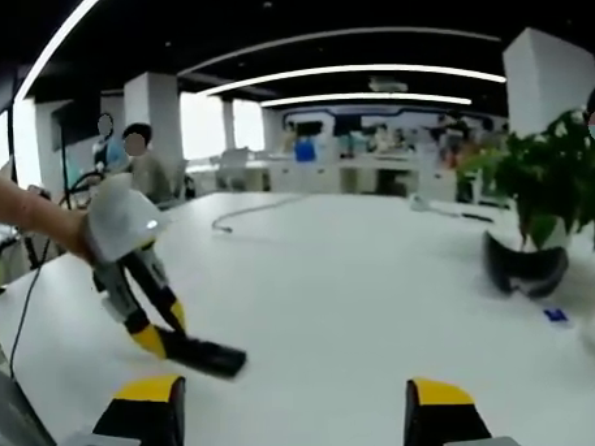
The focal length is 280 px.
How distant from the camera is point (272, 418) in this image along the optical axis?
0.667 feet

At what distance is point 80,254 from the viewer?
223 millimetres

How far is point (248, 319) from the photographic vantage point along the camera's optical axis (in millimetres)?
357

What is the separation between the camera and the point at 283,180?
9.068 ft

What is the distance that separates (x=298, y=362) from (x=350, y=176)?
2.819 meters

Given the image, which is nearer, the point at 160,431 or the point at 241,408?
the point at 160,431

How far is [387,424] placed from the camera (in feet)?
0.611

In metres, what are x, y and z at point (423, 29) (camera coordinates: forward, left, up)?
(2.376, -1.466, 2.300)

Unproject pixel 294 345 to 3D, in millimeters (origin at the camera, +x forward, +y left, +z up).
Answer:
(304, 3, -144)

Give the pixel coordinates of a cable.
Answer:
(240, 212)

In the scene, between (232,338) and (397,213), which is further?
(397,213)

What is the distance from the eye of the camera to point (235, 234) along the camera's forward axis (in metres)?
0.702

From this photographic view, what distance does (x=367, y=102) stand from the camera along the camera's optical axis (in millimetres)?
4607

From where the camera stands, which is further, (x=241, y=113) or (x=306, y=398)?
(x=241, y=113)

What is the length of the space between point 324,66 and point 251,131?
173.9cm

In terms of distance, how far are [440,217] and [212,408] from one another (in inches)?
31.78

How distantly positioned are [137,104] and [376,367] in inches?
153.77

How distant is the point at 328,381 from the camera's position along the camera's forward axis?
24.5 cm
